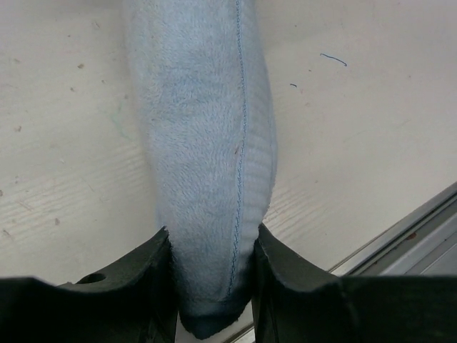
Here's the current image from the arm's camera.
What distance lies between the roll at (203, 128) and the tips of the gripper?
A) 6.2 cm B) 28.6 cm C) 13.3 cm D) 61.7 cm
A)
